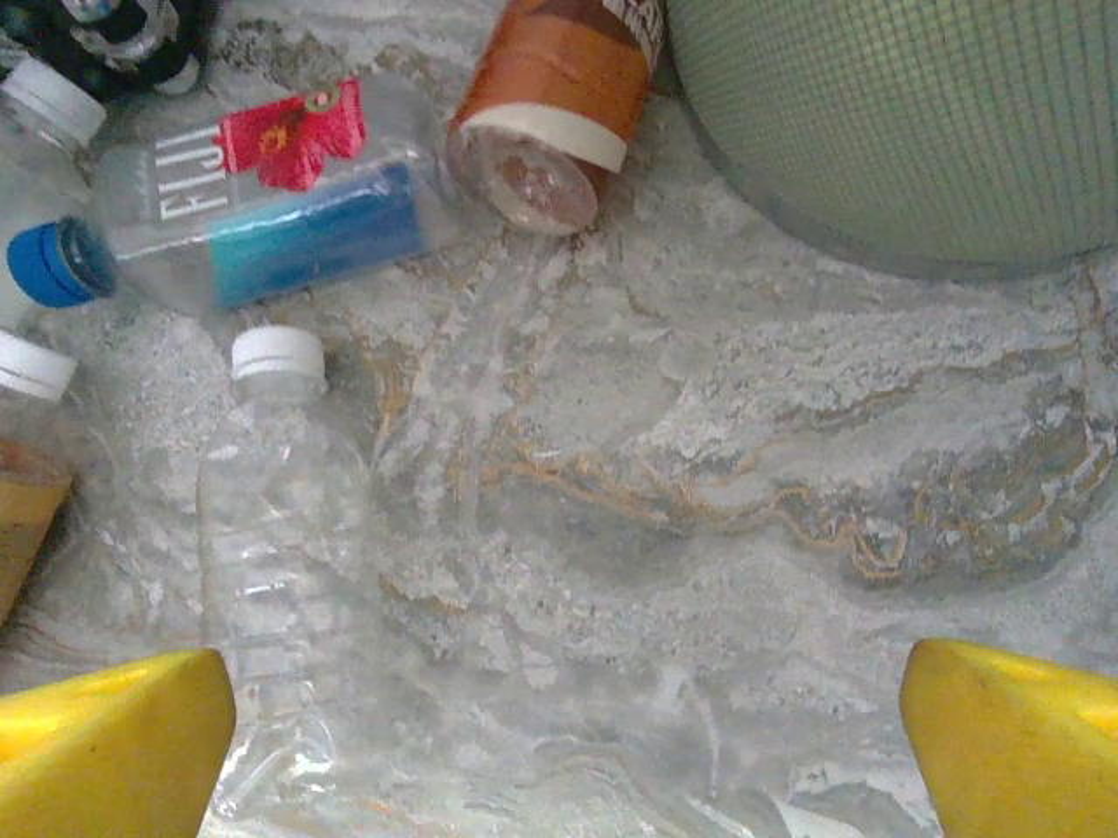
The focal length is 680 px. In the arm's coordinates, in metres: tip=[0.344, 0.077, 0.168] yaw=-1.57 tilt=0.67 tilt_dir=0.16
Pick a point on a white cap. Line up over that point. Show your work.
White cap: pixel (269, 348)
Going straight down, the gripper lands at: (622, 610)
Offset right in the image ≈ -0.118 m
Offset up in the image ≈ 0.093 m
Image right, in the arm's axes = (cos(yaw), sin(yaw)) = (cos(-1.57), sin(-1.57)) = (0.001, -1.000)
Image up, in the arm's axes = (-sin(yaw), cos(yaw)) = (1.000, 0.001)
Move = offset right × image right + offset up × image up = -0.118 × (0.001, -1.000) + 0.093 × (1.000, 0.001) = (0.093, 0.118) m
Target = tip + move = (0.344, 0.077) + (0.093, 0.118) = (0.437, 0.195) m
Distance to move = √(0.093² + 0.118²) = 0.150 m
Already lined up (within 0.02 m)? 0.150 ≥ 0.02, so no
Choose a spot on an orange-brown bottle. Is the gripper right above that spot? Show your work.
Orange-brown bottle: pixel (549, 112)
Going straight down, the gripper lands at: (622, 610)
Offset right in the image ≈ -0.012 m
Offset up in the image ≈ 0.149 m
Image right, in the arm's axes = (cos(yaw), sin(yaw)) = (cos(-1.57), sin(-1.57)) = (0.001, -1.000)
Image up, in the arm's axes = (-sin(yaw), cos(yaw)) = (1.000, 0.001)
Move = offset right × image right + offset up × image up = -0.012 × (0.001, -1.000) + 0.149 × (1.000, 0.001) = (0.149, 0.012) m
Target = tip + move = (0.344, 0.077) + (0.149, 0.012) = (0.493, 0.089) m
Distance to move = √(0.149² + 0.012²) = 0.149 m
Lined up (within 0.02 m)? 0.149 ≥ 0.02, so no
